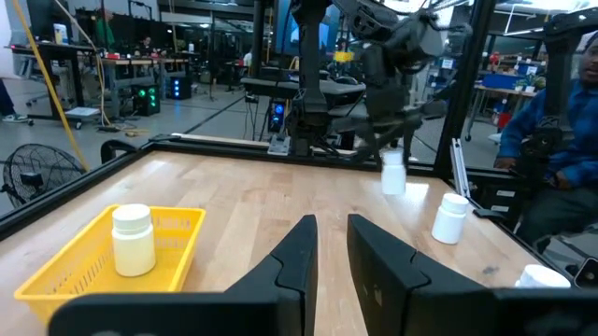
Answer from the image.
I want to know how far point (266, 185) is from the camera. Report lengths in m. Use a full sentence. The range from the camera to point (266, 185) is 0.62 m.
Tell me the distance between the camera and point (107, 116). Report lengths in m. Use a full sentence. Looking through the camera, point (107, 116) is about 3.53 m away.
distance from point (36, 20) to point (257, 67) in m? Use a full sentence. The segment joining point (36, 20) and point (257, 67) has a length of 3.52 m.
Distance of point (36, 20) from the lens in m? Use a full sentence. By my estimate, point (36, 20) is 3.26 m from the camera.
